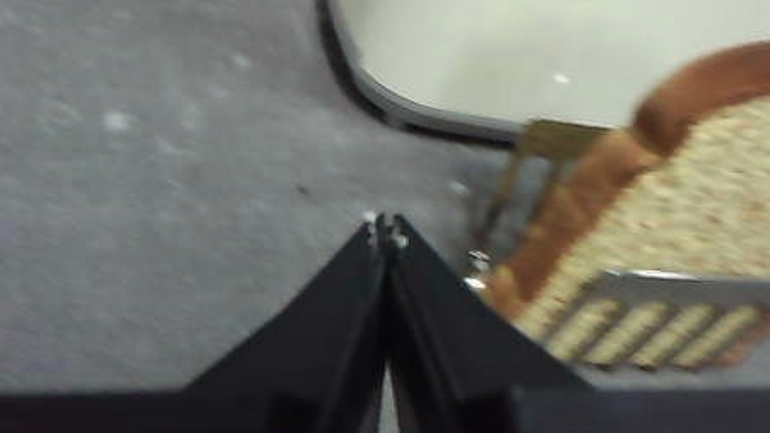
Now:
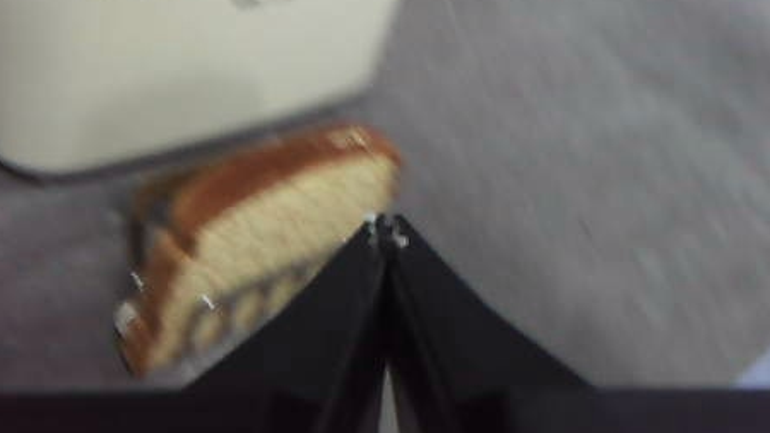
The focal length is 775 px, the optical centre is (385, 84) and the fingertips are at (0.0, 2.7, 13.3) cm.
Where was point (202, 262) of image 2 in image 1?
[664, 181]
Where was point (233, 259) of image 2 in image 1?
[692, 202]
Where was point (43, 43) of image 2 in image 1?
out of view
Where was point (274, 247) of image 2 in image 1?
[740, 213]
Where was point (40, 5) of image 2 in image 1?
out of view
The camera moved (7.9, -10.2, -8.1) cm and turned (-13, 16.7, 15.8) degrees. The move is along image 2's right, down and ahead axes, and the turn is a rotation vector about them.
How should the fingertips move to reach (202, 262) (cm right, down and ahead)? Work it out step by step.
Same point in image 1: (664, 181)
Lens distortion: small
With the camera's turn undone = (664, 181) rotated by (13, -16.7, -15.8) degrees = (421, -41)
Shift in y = -41 - 262 = -303 px
Pixels from centre = -41 - 84 = -125 px
Depth = (focal length × move down - pixels from centre × move ahead) / shift = (775 × (-10.2) - (-125) × (-8.1)) / (-303) = (-7905 - 1012.5) / (-303) = -8917.5 / (-303) = 29.4 cm
Right of the camera = (x - centre x) × depth / focal length = (202 - 385) × 29.4 / 775 = -6.9 cm
Down from the camera = (y - centre y) × depth / focal length = (262 - 84) × 29.4 / 775 = 6.8 cm
Offset = (right, down, depth) - fingertips = (-6.9, 6.8, 29.4) - (0.0, 2.7, 13.3) = (-6.9, 4.1, 16.1) cm
Would closing now pinch that exact spot? no
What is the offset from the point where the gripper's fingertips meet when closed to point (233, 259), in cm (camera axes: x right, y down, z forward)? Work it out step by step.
Same point in image 1: (692, 202)
Lens distortion: small
With the camera's turn undone = (692, 202) rotated by (13, -16.7, -15.8) degrees = (449, -28)
Shift in y = -28 - 259 = -287 px
Pixels from centre = -28 - 84 = -112 px
Depth = (focal length × move down - pixels from centre × move ahead) / shift = (775 × (-10.2) - (-112) × (-8.1)) / (-287) = (-7905 - 907.2) / (-287) = -8812.2 / (-287) = 30.7 cm
Right of the camera = (x - centre x) × depth / focal length = (233 - 385) × 30.7 / 775 = -6.0 cm
Down from the camera = (y - centre y) × depth / focal length = (259 - 84) × 30.7 / 775 = 6.9 cm
Offset = (right, down, depth) - fingertips = (-6.0, 6.9, 30.7) - (0.0, 2.7, 13.3) = (-6.0, 4.2, 17.4) cm
Would closing now pinch that exact spot? no
